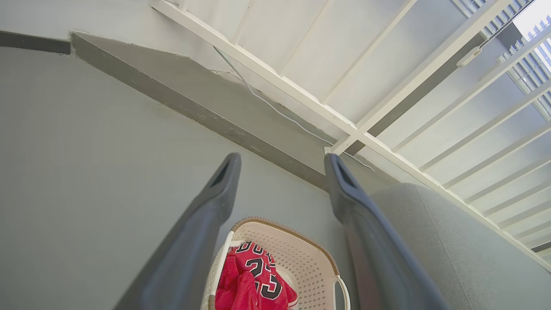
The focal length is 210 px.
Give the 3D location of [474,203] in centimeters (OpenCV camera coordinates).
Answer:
(105.2, 30.0, 106.4)

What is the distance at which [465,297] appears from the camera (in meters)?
0.393

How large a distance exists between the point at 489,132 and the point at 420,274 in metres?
1.224

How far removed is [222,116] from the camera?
2.405 feet

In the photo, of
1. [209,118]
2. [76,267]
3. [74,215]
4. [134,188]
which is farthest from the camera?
[209,118]

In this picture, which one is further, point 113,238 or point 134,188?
point 134,188

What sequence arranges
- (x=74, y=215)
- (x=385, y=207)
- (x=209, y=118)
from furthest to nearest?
(x=209, y=118)
(x=385, y=207)
(x=74, y=215)

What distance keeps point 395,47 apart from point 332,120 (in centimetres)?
41.0

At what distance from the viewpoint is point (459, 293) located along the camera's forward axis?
401 millimetres

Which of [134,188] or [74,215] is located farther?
[134,188]

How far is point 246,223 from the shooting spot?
44.9 cm

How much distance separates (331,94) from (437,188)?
733mm

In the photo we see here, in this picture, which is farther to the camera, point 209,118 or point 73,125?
point 209,118

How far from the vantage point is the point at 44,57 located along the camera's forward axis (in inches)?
22.79

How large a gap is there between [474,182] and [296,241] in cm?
107.3

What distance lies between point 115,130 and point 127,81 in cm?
21.0

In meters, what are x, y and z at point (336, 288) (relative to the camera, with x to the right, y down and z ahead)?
(0.139, 0.322, 0.468)

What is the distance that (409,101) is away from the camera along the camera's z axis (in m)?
0.951

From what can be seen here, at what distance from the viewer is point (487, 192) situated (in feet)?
3.348

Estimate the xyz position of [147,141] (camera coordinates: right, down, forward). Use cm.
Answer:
(-37.0, -1.7, 59.9)

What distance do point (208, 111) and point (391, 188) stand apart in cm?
66.5

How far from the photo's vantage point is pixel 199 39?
0.817 meters

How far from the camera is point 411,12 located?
76.4cm
